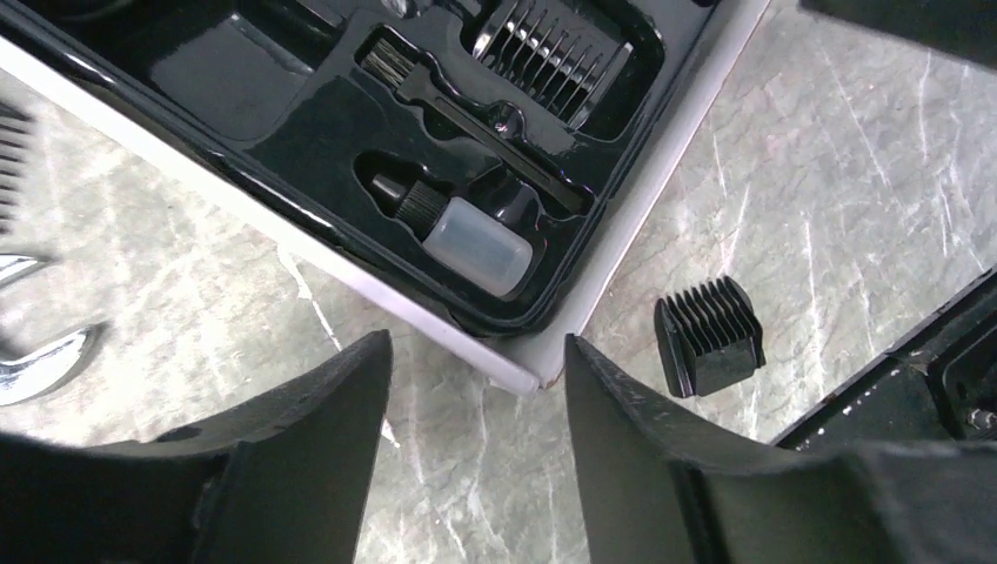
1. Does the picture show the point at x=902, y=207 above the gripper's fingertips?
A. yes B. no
A. yes
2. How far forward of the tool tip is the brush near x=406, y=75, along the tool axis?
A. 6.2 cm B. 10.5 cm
A. 6.2 cm
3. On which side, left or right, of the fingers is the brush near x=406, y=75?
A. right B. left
B. left
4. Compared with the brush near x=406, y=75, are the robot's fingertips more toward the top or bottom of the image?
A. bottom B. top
A. bottom
